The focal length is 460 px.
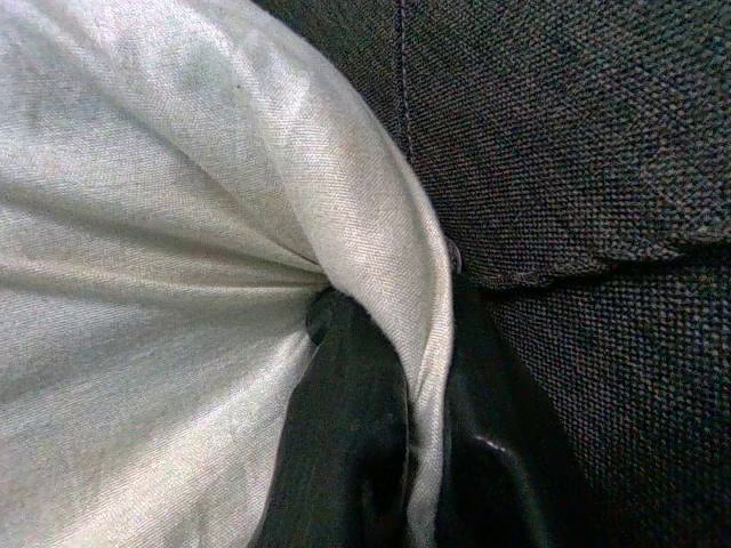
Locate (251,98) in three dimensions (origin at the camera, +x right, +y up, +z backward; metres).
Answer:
(-0.017, 0.025, -0.069)

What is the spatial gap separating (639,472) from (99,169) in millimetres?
100

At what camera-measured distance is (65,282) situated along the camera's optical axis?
0.282 feet

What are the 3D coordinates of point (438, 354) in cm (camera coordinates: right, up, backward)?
(1.0, -1.2, -6.3)

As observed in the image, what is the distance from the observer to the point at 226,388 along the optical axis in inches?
3.57

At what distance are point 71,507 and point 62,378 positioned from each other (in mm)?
23

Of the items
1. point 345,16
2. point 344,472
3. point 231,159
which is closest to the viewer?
point 344,472

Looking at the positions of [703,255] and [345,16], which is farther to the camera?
[345,16]

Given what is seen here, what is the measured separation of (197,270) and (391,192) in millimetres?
41

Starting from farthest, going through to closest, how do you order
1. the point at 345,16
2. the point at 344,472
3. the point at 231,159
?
the point at 345,16
the point at 231,159
the point at 344,472

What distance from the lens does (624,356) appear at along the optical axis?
71 mm

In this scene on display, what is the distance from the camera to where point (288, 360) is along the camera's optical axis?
0.297 ft

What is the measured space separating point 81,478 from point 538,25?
0.357 feet

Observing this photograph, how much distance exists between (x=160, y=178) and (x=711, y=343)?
0.088m

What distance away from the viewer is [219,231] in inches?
3.30

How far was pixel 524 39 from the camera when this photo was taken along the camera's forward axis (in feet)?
0.237

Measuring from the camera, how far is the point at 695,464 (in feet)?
0.212

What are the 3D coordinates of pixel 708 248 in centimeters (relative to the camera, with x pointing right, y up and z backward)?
(4.4, 0.3, -6.0)

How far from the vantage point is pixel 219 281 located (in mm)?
88

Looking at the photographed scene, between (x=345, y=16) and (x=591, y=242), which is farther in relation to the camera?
(x=345, y=16)

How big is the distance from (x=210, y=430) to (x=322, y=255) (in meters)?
0.043

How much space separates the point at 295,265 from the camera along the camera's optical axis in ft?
0.282

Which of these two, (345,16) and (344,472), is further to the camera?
(345,16)
